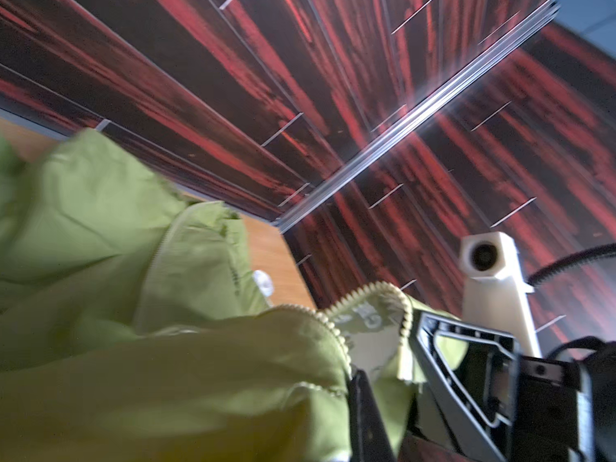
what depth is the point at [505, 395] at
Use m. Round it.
~0.14m.
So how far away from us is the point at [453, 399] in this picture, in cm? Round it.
~12cm.
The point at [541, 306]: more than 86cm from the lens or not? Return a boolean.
False
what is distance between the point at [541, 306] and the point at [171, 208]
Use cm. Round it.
~74cm.
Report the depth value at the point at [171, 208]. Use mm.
~398mm.
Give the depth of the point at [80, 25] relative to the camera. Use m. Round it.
~0.35m.
